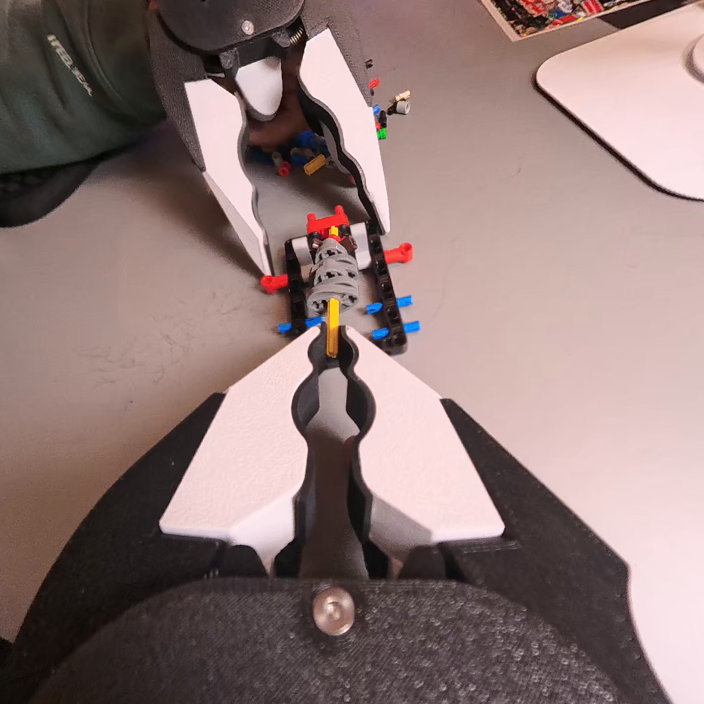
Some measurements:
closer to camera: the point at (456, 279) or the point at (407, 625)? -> The point at (407, 625)
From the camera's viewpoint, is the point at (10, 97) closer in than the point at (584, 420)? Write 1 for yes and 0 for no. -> 0
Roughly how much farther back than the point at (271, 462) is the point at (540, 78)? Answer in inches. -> Roughly 7.3 inches
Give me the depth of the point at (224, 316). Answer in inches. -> Roughly 8.3 inches
